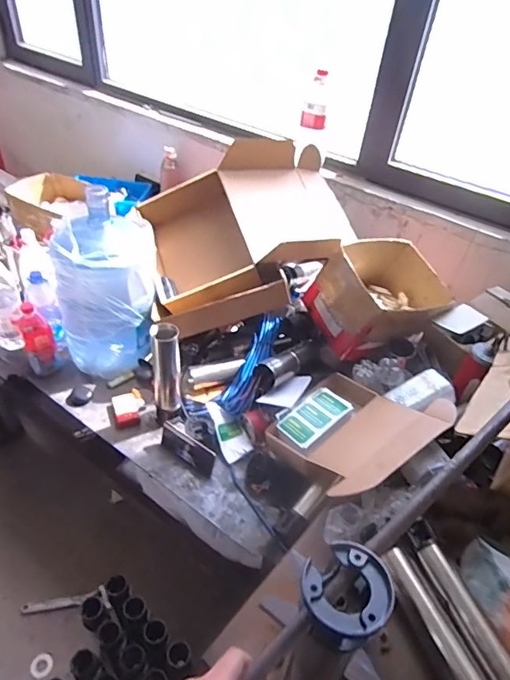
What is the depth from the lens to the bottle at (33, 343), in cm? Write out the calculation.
Opposite edges: (22, 302), (51, 372)
Real size parallel to the image plane ≈ 20.9 cm
Apparent size = √((51 − 22)² + (372 − 302)²) = 76 px
Focal length ≈ 470 px
Depth = focal length × real size / apparent size = 470 × 20.9 / 76 = 129.2 cm
